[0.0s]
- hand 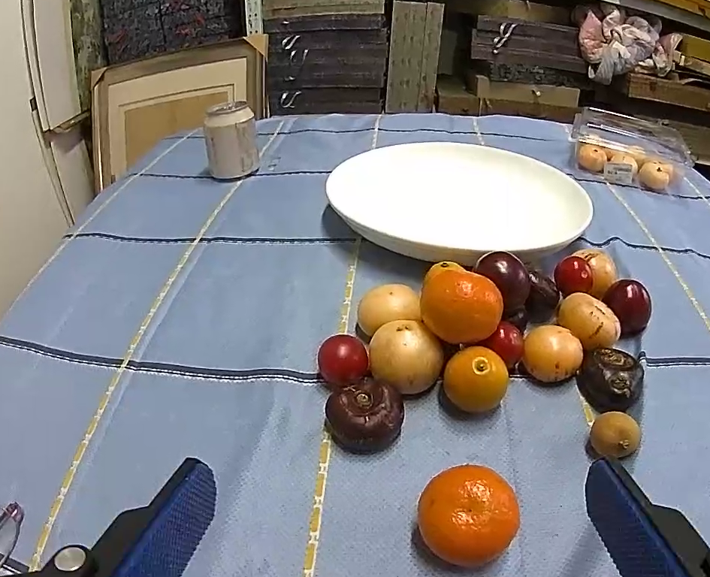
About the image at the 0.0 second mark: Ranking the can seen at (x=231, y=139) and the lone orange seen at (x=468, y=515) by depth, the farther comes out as the can.
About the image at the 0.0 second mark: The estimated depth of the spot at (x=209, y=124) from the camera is 20.3 in.
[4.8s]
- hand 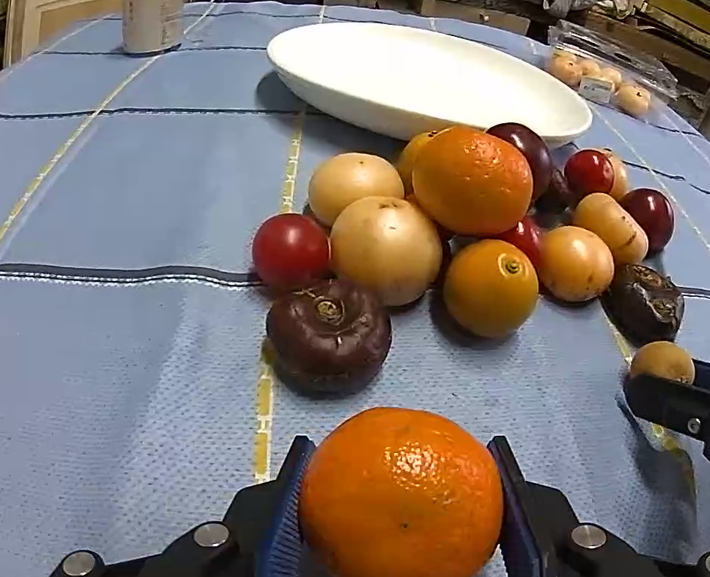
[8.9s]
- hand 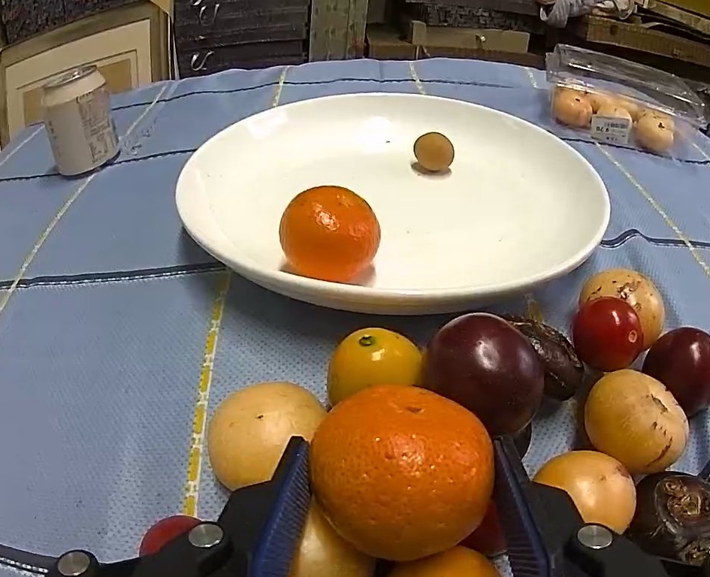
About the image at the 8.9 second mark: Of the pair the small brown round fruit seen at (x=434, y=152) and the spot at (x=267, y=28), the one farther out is the spot at (x=267, y=28).
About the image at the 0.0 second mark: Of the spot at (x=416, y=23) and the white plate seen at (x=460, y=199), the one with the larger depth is the spot at (x=416, y=23).
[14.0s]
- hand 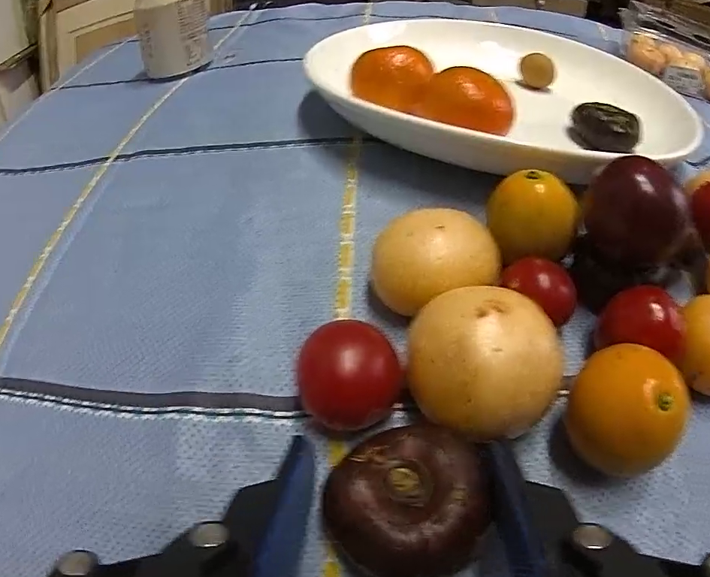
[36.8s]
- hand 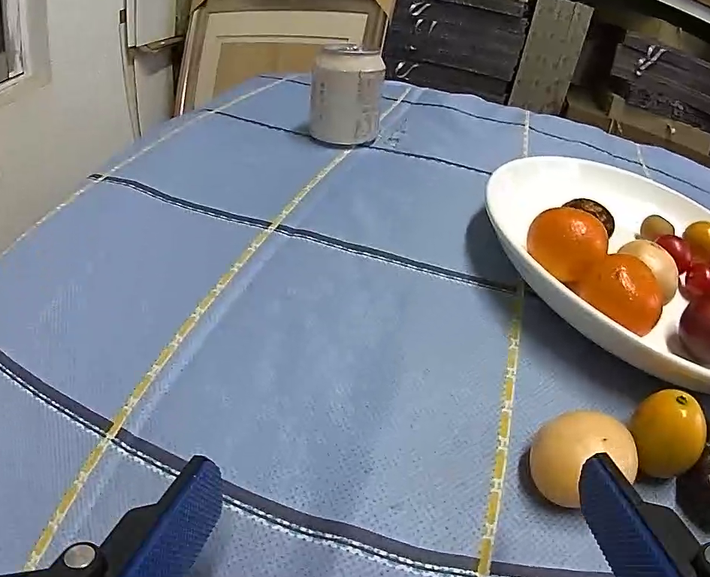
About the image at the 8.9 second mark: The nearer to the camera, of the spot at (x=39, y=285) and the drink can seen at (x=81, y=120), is the spot at (x=39, y=285).
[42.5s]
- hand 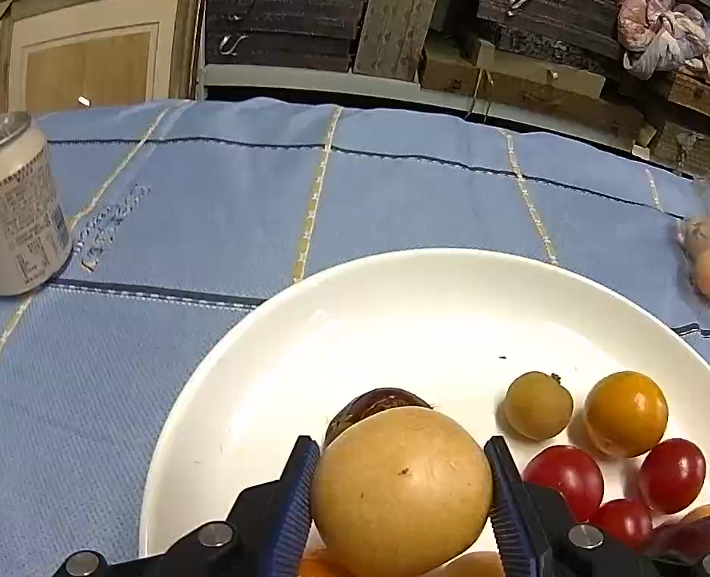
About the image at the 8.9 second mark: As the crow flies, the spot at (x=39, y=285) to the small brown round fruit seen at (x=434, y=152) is 10.7 in.
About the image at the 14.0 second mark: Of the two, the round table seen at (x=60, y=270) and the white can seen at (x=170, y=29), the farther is the white can.
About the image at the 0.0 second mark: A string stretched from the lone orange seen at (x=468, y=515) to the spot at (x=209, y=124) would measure 19.8 in.
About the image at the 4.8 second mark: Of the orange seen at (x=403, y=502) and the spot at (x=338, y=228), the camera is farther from the spot at (x=338, y=228).
